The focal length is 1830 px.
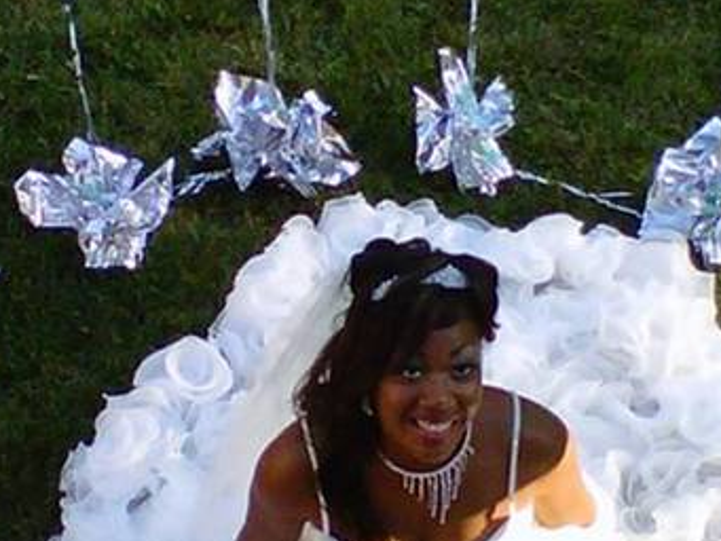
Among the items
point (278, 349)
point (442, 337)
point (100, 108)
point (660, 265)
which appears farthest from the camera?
point (100, 108)

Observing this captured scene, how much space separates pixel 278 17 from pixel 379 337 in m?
2.92

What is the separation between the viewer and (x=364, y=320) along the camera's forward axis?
2.88 m

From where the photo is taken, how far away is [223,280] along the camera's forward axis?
4922 mm

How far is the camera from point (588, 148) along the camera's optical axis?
17.4ft

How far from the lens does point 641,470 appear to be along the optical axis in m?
4.06

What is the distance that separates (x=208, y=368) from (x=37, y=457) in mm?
571

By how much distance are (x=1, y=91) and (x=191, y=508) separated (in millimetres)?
1904

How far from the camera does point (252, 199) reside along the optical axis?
513 cm

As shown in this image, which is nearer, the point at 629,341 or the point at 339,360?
the point at 339,360

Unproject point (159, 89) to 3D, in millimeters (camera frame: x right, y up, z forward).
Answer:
(-591, 528, 5433)

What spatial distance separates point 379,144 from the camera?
527 centimetres

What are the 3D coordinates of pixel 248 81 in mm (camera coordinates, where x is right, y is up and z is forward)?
(-312, 523, 5144)

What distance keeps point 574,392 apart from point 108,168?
1.50 meters

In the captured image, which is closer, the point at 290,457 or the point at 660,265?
the point at 290,457

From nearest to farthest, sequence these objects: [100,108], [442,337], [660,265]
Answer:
[442,337], [660,265], [100,108]

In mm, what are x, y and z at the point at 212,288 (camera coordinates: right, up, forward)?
(-396, -49, 4901)

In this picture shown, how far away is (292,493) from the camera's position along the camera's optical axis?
3.15m

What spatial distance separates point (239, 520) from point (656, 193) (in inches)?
71.2

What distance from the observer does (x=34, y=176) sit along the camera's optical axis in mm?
4954

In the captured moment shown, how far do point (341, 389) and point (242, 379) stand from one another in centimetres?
134

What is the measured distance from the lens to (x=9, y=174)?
17.0 ft

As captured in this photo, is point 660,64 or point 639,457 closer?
point 639,457
